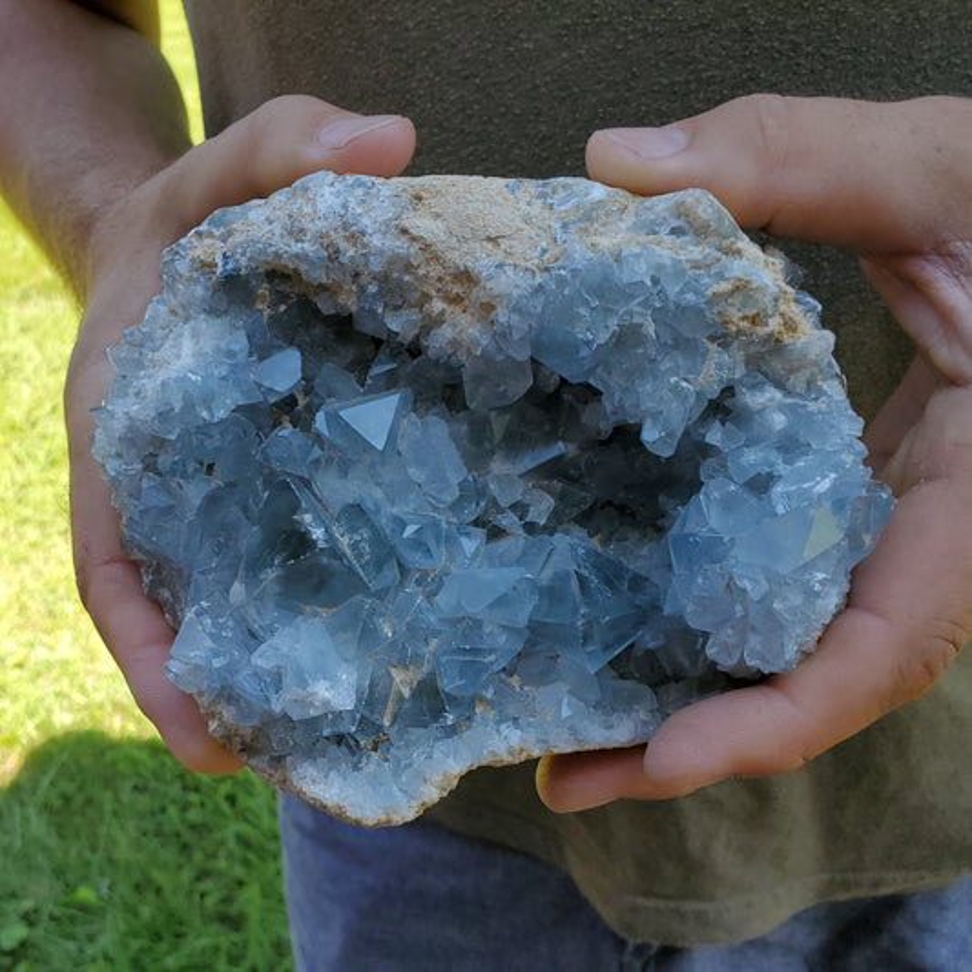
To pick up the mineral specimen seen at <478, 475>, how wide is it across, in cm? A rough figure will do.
That'd be about 16 cm.

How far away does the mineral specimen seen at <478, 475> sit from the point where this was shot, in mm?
I'd say 374 mm.

